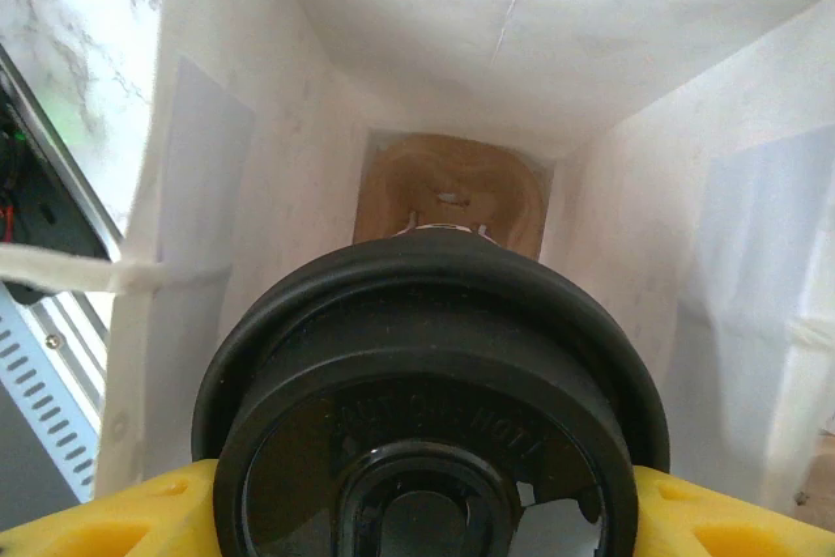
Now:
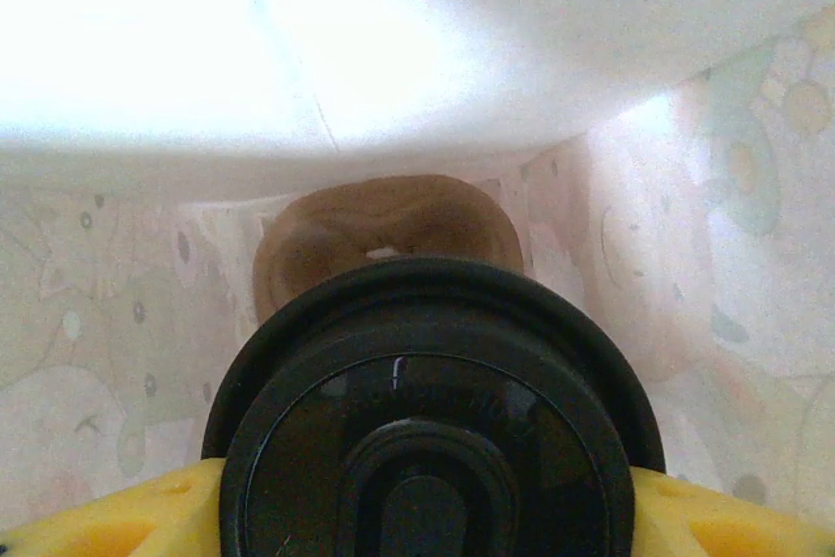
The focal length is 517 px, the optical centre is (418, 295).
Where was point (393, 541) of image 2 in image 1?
moved
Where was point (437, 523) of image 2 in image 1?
moved
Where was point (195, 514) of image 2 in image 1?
on the gripper
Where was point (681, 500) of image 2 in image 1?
on the gripper
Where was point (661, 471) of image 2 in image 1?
on the gripper
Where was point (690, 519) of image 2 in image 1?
on the gripper
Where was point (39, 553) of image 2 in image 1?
on the gripper
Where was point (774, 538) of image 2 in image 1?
on the gripper
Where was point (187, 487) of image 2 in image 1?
on the gripper
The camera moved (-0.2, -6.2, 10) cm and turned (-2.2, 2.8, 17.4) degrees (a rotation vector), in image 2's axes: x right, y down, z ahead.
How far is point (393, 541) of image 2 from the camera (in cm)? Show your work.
Same point in image 1: it moved, so can't triangulate
Depth by eye ≈ 7.8 cm
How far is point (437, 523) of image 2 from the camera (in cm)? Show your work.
Same point in image 1: it moved, so can't triangulate
Depth by eye ≈ 7.7 cm
